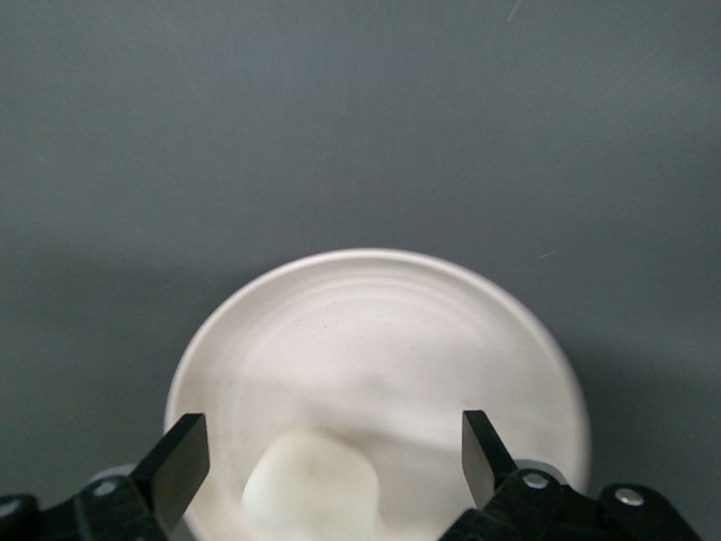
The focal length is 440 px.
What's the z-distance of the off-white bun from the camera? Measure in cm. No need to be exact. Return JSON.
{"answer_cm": 22}
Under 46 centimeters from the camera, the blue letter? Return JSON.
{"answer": null}
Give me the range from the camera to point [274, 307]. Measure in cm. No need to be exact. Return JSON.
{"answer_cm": 21}
